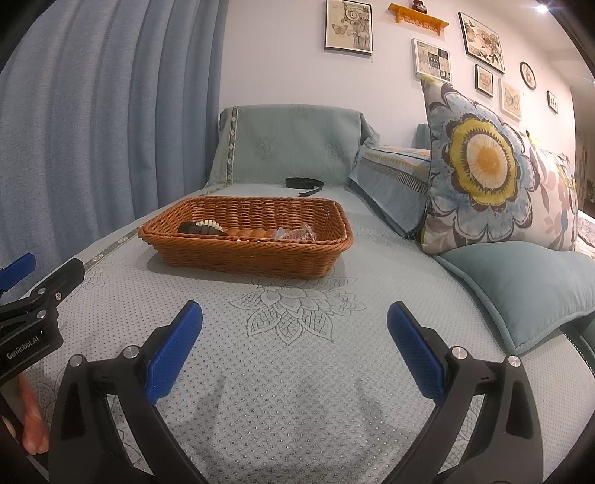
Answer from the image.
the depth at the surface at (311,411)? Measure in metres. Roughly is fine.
Around 0.13 m.
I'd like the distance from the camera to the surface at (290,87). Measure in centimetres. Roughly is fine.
The camera is 115 cm from the surface at (290,87).
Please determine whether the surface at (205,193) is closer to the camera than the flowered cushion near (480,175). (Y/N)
N.
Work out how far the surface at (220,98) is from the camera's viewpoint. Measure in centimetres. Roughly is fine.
I'd say 118 cm.
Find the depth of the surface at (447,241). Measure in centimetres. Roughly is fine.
37 cm, roughly.
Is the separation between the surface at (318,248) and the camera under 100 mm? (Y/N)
N.
